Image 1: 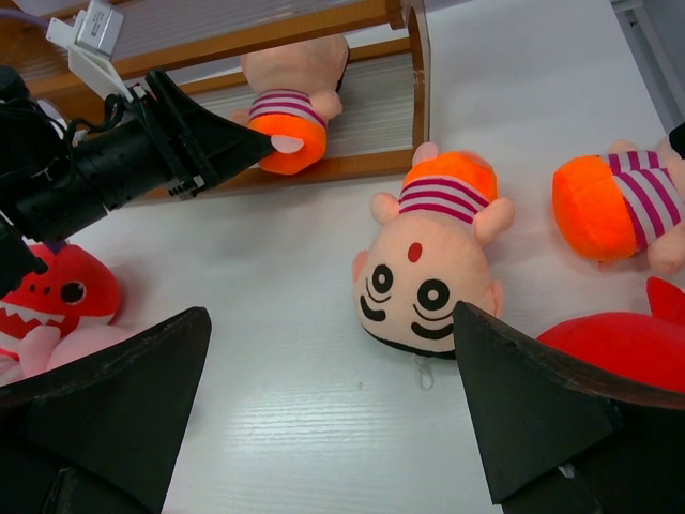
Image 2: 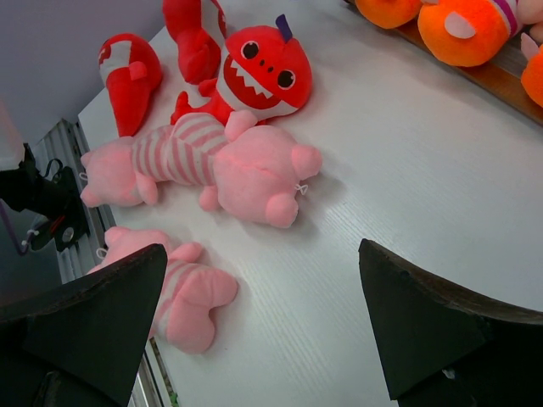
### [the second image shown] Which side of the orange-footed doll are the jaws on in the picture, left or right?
left

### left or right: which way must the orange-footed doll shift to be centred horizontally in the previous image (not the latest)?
left

